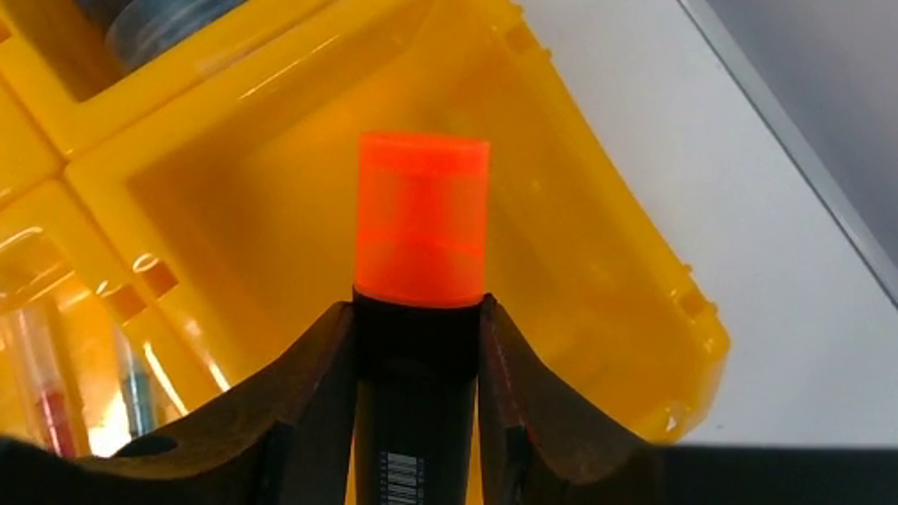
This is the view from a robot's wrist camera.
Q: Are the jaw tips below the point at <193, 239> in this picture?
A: yes
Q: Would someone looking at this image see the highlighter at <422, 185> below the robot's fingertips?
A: no
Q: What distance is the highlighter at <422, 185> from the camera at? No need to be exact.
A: 0.13 meters
